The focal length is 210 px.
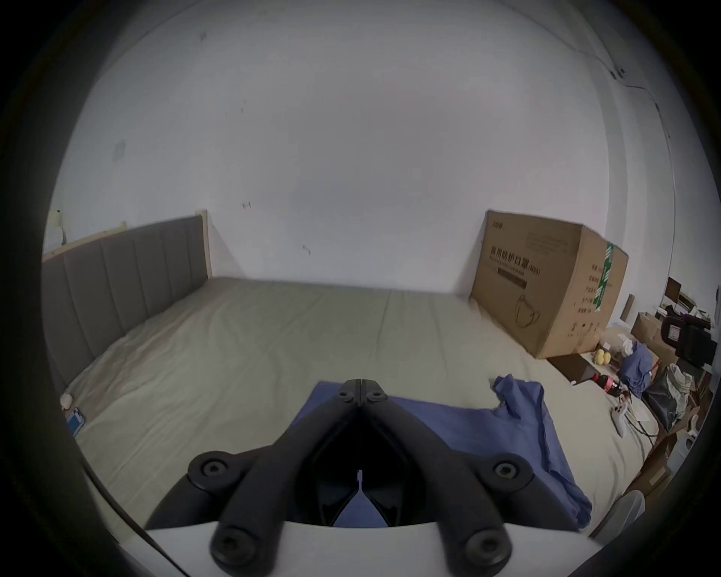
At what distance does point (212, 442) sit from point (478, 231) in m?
1.324

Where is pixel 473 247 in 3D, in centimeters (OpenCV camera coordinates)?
(61.4, -22.7, 104.9)

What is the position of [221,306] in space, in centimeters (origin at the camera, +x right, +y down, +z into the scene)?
(-56.2, 7.0, 73.8)

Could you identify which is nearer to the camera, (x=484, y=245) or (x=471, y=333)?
(x=471, y=333)

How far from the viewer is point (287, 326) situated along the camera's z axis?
0.677 metres

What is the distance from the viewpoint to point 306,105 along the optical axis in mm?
770

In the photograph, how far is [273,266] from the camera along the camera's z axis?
3.504 ft

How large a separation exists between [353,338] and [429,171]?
852 mm

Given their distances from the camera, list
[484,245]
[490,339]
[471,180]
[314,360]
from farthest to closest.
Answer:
[484,245] → [471,180] → [490,339] → [314,360]

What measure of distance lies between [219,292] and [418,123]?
4.132ft

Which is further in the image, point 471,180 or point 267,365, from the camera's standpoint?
point 471,180

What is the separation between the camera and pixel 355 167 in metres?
0.902

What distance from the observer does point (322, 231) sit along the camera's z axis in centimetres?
101.3

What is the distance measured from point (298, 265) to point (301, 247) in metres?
0.095

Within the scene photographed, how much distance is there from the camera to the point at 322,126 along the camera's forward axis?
0.819 metres

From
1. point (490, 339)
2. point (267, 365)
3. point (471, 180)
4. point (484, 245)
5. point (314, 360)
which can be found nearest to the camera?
point (267, 365)

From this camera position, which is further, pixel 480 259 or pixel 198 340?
pixel 480 259

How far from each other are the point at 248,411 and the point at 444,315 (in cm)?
78.6

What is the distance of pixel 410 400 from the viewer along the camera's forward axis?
432 millimetres

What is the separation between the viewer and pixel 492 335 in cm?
72.8

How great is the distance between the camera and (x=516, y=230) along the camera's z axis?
75.7 cm

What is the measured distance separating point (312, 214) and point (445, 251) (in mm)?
706

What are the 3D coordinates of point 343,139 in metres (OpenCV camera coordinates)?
(-0.083, -0.712, 0.848)
